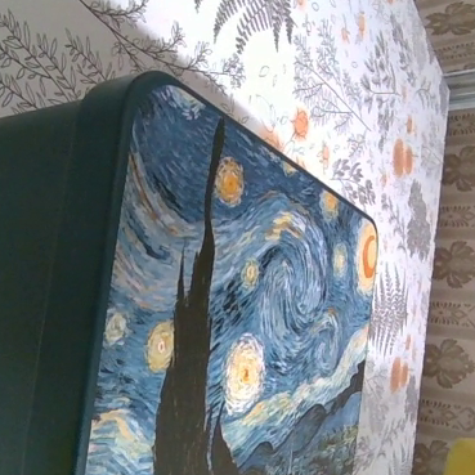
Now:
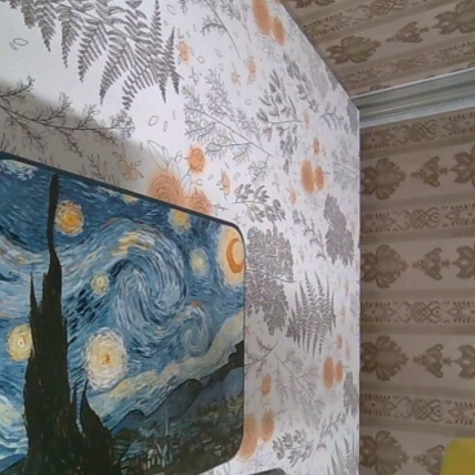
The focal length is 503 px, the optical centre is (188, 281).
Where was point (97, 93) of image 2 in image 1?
[211, 28]
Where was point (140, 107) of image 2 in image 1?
[253, 53]
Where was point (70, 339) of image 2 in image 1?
[212, 345]
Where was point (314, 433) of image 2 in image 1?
[377, 440]
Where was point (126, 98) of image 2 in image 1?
[240, 40]
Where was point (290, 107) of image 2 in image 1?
[391, 77]
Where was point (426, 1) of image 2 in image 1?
out of view
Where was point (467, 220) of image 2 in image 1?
out of view
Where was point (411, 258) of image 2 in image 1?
out of view
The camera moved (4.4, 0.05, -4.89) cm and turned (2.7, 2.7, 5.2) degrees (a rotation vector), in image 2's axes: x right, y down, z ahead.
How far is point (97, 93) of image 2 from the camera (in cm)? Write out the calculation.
Match in image 1: (211, 28)
Lens distortion: small
Corrected for the turn = (211, 28) rotated by (-2.7, -2.7, -5.2) degrees = (166, 57)
Disparity in x = 166 − 97 = 69 px
Pixels from centre = 166 − 188 = -22 px
Depth = (focal length × move right − pixels from centre × move ahead) ÷ disparity = (503 × 4.4 − (-22) × (-4.89)) ÷ 69 = (2213.2 − 107.58) ÷ 69 = 2105.62 ÷ 69 = 30.5 cm
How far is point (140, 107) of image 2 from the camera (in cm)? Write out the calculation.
Match in image 1: (253, 53)
Lens distortion: small
Corrected for the turn = (253, 53) rotated by (-2.7, -2.7, -5.2) degrees = (209, 78)
Disparity in x = 209 − 140 = 69 px
Pixels from centre = 209 − 188 = 21 px
Depth = (focal length × move right − pixels from centre × move ahead) ÷ disparity = (503 × 4.4 − 21 × (-4.89)) ÷ 69 = (2213.2 − (-102.69)) ÷ 69 = 2315.89 ÷ 69 = 33.6 cm
